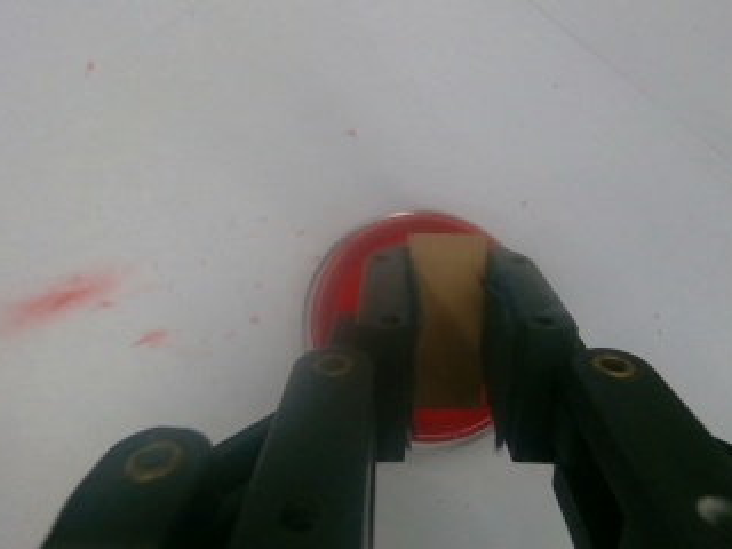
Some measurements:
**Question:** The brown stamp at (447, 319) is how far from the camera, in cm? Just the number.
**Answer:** 9.8

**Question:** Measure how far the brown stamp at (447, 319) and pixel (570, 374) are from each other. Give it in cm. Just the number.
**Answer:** 3.1

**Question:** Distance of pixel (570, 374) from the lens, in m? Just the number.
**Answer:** 0.071

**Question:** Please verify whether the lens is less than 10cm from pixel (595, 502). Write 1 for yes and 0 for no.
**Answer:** 1

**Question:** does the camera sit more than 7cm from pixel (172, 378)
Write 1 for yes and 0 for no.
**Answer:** 1

